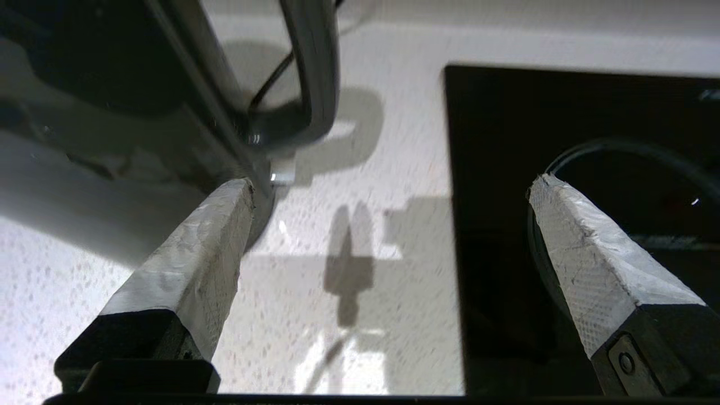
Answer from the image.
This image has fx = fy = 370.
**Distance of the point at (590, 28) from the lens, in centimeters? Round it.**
39 centimeters.

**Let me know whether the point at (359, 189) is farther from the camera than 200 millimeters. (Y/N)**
Y.

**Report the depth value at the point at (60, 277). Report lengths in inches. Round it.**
11 inches.

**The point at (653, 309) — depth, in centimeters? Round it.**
7 centimeters.

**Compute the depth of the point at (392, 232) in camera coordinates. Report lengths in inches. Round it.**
12 inches.

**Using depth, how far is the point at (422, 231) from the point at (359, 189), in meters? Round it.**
0.07 meters.

